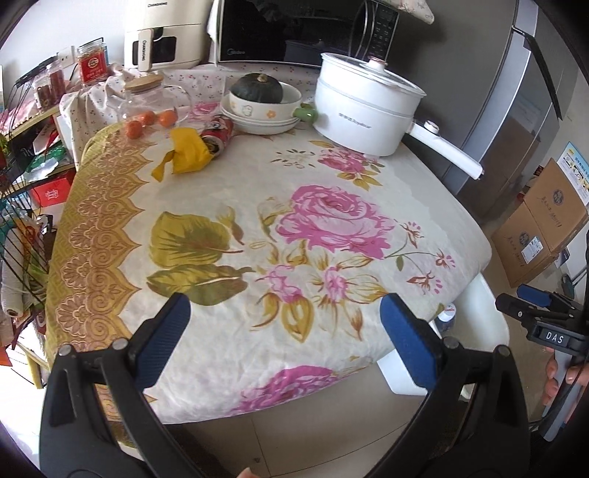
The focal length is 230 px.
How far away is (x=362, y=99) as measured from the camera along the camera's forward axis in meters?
0.33

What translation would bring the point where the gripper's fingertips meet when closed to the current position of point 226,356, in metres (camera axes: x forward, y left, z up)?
(0.054, 0.054, -0.083)

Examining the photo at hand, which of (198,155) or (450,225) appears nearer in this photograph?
(198,155)

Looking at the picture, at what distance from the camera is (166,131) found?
397 mm

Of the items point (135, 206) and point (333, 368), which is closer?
point (333, 368)

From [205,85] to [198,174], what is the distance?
31.3cm

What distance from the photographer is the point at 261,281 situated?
0.787 feet

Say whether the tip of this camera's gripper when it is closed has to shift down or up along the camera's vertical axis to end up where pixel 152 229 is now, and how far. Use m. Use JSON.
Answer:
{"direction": "up", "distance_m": 0.037}

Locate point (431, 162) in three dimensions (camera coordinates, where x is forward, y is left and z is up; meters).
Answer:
(0.578, -0.459, 0.216)

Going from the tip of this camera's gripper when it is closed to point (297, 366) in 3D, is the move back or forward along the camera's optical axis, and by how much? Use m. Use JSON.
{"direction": "forward", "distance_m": 0.056}

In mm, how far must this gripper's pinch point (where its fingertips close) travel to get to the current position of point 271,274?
117

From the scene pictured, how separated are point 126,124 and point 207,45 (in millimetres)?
336

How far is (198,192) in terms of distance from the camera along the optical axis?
12.03 inches

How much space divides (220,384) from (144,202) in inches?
10.10

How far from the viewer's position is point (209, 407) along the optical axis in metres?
0.15

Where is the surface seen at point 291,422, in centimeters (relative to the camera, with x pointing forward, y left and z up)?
(36.4, -1.6, -41.8)

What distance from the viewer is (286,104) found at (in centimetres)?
37.3

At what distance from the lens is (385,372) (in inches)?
16.96

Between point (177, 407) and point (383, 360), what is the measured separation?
18.32 inches

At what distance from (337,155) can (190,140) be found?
273 millimetres

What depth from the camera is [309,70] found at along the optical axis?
1.622ft

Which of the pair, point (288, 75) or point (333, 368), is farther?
point (288, 75)

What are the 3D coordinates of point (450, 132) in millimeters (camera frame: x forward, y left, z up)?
(479, -478, 286)

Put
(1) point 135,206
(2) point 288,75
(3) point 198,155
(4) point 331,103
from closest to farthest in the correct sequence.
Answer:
(1) point 135,206, (3) point 198,155, (4) point 331,103, (2) point 288,75

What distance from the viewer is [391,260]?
0.28 metres

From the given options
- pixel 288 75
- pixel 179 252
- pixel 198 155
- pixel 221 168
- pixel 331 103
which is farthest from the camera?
pixel 288 75

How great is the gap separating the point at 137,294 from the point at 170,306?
160mm
